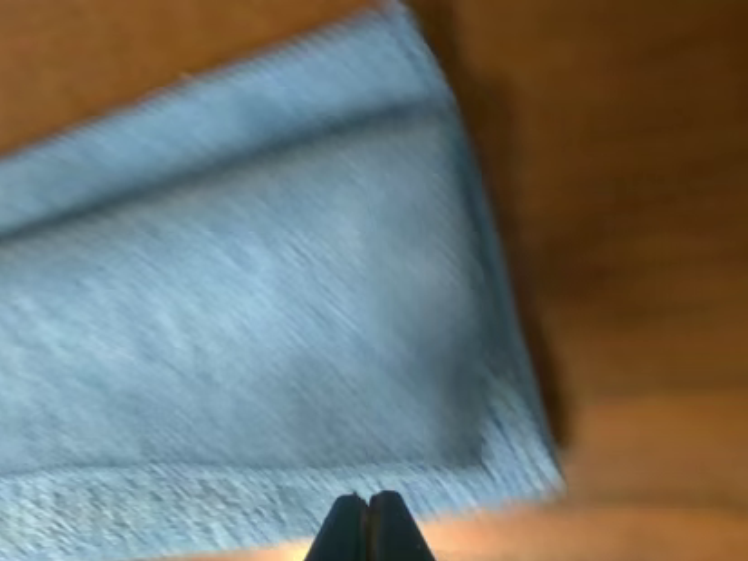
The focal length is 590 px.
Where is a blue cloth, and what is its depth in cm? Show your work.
Pixel: (154, 337)
Endpoints: (100, 120), (176, 555)
Size in the image = √((176 - 100)² + (555 - 120)²) = 442 px
Physical size ≈ 12.4 cm
Depth = focal length × physical size / size in the image = 590 × 12.4 / 442 = 16.6 cm
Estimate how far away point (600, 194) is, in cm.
13.1
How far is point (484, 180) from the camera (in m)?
0.137
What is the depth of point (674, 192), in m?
0.127
